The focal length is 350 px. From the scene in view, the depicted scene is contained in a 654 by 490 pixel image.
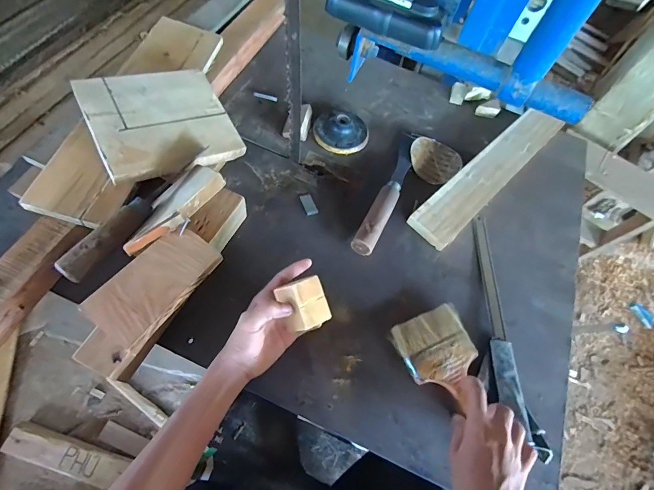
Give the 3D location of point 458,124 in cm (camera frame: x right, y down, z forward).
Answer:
(24.3, -22.3, 64.2)

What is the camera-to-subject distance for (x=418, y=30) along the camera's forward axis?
30.7cm

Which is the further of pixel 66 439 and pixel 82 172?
pixel 66 439

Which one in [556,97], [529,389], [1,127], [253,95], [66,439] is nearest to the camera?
[556,97]

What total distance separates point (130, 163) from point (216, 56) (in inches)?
10.92

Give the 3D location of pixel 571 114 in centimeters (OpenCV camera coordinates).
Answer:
(22.7, -12.1, 32.3)

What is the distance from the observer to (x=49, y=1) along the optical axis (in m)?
1.145

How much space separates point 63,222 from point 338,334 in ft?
1.205

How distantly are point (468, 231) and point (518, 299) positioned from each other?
0.120m

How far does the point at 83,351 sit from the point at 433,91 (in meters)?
0.690

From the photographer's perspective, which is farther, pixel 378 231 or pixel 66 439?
pixel 66 439

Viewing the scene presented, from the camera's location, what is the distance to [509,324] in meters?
0.464

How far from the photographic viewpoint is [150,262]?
38.2 centimetres

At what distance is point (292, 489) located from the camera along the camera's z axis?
383 millimetres

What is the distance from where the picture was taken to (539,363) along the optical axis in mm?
447

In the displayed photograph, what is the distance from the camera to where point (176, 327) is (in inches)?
16.50

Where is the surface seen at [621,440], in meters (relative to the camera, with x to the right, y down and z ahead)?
(0.995, 0.660, 1.175)

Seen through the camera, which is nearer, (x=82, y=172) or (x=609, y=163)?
(x=82, y=172)

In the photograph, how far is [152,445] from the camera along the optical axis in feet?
1.040

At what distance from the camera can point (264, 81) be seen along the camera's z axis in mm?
624

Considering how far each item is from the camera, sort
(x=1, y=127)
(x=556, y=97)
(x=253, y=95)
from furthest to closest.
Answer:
(x=1, y=127)
(x=253, y=95)
(x=556, y=97)

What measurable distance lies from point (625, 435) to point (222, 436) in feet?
4.750

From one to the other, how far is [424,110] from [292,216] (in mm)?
341
